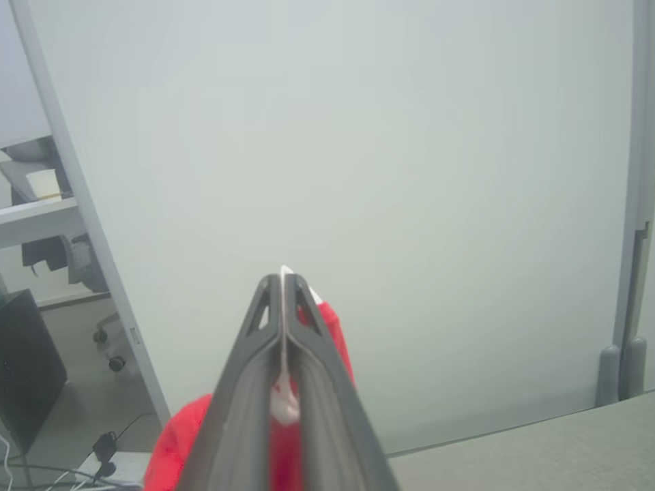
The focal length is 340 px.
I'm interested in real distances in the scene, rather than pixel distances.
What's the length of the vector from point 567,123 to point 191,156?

61.5 cm

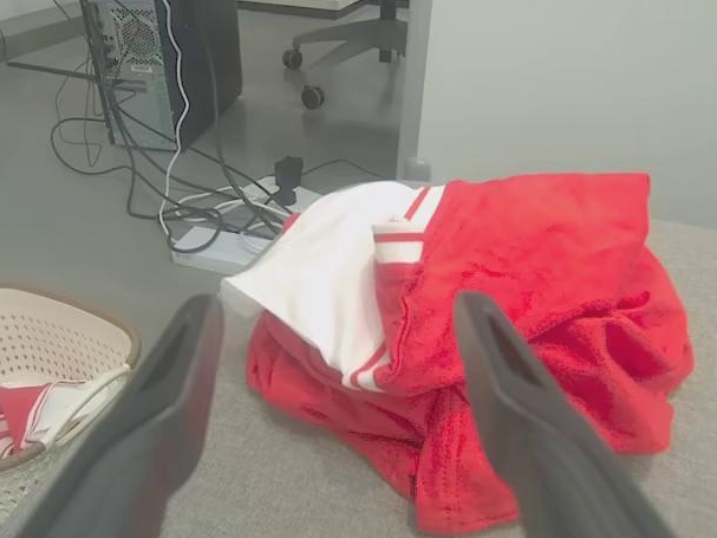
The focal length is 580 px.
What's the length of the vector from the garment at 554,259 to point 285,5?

267.0 cm

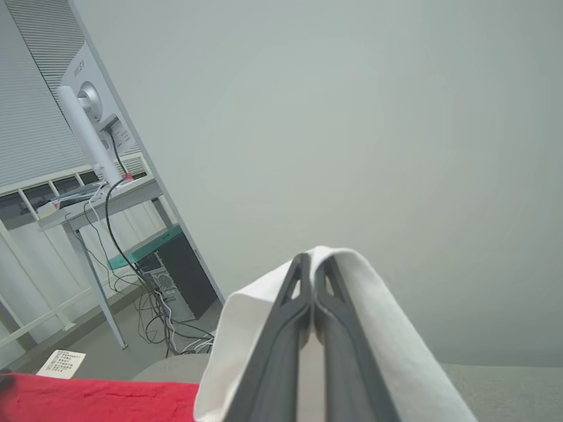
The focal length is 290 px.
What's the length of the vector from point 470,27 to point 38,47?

171.5 cm

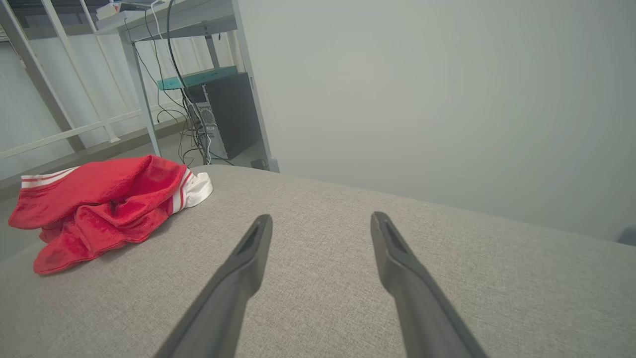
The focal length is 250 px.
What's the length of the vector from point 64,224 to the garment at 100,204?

6.0 cm

